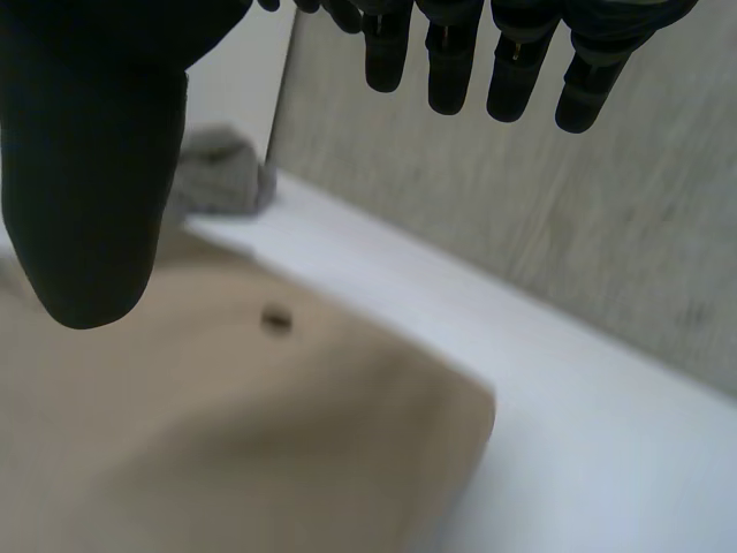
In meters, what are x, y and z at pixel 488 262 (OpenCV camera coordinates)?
(0.184, -0.016, 0.672)

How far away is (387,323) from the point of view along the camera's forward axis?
42.4cm

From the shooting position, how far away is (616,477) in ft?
1.011

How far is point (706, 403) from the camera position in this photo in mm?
477

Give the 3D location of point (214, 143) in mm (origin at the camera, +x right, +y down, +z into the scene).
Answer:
(-210, -181, 633)

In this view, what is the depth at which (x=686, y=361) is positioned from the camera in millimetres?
528

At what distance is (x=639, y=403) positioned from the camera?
425 mm

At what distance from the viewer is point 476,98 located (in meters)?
0.654

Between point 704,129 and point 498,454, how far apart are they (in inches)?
17.50

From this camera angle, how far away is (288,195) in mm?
767

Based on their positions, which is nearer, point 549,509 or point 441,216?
point 549,509

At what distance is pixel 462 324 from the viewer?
18.58 inches

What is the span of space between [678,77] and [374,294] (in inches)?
16.47

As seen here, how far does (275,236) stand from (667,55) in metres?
0.494

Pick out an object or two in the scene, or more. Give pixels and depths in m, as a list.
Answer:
- bunched grey cloth (218, 173): 0.598 m

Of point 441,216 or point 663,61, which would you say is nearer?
point 663,61

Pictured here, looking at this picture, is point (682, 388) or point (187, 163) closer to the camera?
point (682, 388)

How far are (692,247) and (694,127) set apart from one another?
133 millimetres
